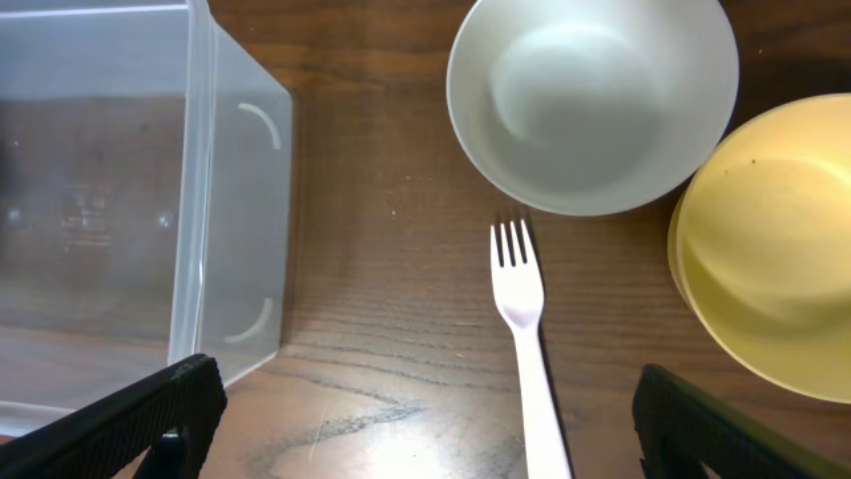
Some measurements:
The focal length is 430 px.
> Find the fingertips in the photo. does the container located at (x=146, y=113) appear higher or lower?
higher
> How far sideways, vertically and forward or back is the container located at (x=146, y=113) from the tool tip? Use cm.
18 cm to the left; 3 cm up; 21 cm forward
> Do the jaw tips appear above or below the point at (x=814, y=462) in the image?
above
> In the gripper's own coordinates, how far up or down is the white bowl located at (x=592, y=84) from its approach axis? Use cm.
5 cm up
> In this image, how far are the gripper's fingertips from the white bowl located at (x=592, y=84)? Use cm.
20 cm
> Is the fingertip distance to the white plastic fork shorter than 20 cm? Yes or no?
yes
